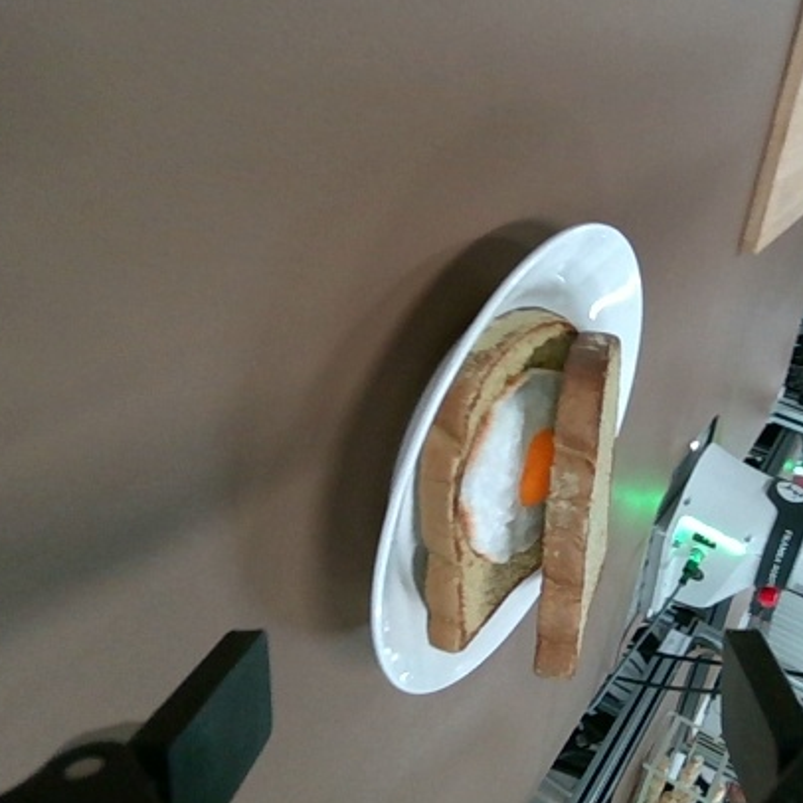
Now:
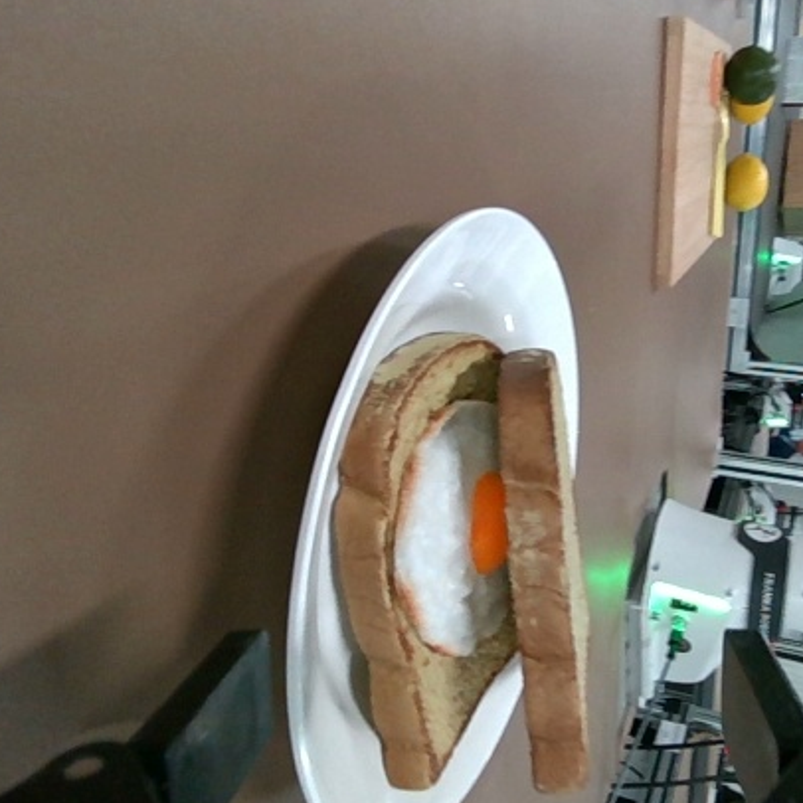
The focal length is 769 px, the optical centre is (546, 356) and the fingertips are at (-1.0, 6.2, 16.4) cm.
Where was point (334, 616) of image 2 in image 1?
[409, 516]
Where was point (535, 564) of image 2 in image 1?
[565, 512]
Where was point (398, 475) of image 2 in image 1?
[474, 425]
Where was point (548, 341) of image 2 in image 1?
[617, 327]
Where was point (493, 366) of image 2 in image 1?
[566, 342]
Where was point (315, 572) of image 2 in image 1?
[403, 486]
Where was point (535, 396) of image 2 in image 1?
[591, 383]
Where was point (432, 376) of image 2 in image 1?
[514, 350]
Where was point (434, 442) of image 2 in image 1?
[506, 402]
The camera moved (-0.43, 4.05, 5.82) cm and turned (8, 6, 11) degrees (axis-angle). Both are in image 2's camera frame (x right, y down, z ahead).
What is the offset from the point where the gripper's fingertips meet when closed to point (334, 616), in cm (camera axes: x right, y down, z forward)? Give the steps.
In image 1: (409, 516)
Lens distortion: small
Corrected for the turn = (409, 516) rotated by (-8, -6, -11) degrees = (363, 670)
Parallax in y = 670 − 616 = 54 px
Pixels from centre = 670 − 356 = 314 px
Depth = (focal length × move down − pixels from centre × move ahead) / parallax = (769 × 4.05 − 314 × 5.82) / 54 = (3114.45 − 1827.48) / 54 = 1286.97 / 54 = 23.8 cm
Right of the camera = (x − centre x) × depth / focal length = (334 − 546) × 23.8 / 769 = -6.6 cm
Down from the camera = (y − centre y) × depth / focal length = (616 − 356) × 23.8 / 769 = 8.0 cm
From the fingertips = (right, down, depth) − fingertips = (-6.6, 8.0, 23.8) − (-1.0, 6.2, 16.4) = (-5.6, 1.8, 7.4) cm
If I closed now, would that point be between the fingertips? no
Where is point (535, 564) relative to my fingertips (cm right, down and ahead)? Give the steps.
In image 1: (565, 512)
Lens distortion: small
Corrected for the turn = (565, 512) rotated by (-8, -6, -11) degrees = (525, 628)
Parallax in y = 628 − 564 = 64 px
Pixels from centre = 628 − 356 = 272 px
Depth = (focal length × move down − pixels from centre × move ahead) / parallax = (769 × 4.05 − 272 × 5.82) / 64 = (3114.45 − 1583.04) / 64 = 1531.41 / 64 = 23.9 cm
Right of the camera = (x − centre x) × depth / focal length = (535 − 546) × 23.9 / 769 = -0.3 cm
Down from the camera = (y − centre y) × depth / focal length = (564 − 356) × 23.9 / 769 = 6.5 cm
From the fingertips = (right, down, depth) − fingertips = (-0.3, 6.5, 23.9) − (-1.0, 6.2, 16.4) = (0.7, 0.3, 7.5) cm
If I closed now, would that point be between the fingertips? no
